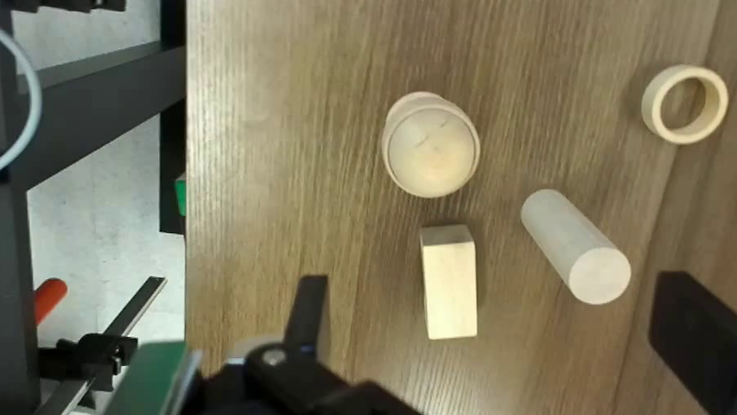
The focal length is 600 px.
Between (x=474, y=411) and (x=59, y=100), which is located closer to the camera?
(x=474, y=411)

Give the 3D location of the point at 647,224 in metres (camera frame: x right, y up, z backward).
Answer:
(0.174, -0.011, -0.365)

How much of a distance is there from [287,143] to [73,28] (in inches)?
31.80

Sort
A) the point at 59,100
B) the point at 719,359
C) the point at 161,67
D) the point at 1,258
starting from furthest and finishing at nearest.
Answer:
the point at 161,67
the point at 59,100
the point at 1,258
the point at 719,359

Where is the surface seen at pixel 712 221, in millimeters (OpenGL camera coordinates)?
(216, -9, -365)

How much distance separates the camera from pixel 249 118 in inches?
13.62

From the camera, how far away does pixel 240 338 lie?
15.51 inches

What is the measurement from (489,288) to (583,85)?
137mm

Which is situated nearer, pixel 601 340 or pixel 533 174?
pixel 533 174

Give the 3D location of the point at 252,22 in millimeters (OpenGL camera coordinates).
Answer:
(-62, 99, -329)

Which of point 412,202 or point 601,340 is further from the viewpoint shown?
point 601,340

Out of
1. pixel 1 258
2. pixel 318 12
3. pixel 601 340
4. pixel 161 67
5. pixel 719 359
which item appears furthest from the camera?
pixel 161 67

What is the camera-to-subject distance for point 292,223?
14.48 inches

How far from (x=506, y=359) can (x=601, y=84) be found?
190mm

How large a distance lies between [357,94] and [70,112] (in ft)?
1.10

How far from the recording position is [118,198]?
107.4 centimetres

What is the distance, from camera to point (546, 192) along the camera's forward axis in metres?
0.35

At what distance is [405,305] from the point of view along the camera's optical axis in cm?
38.8

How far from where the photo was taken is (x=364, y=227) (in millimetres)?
369

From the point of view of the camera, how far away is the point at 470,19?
32.7 cm

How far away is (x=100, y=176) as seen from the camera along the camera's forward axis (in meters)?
1.06

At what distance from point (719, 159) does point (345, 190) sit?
22.6 cm

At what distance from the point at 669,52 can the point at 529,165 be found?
0.321ft
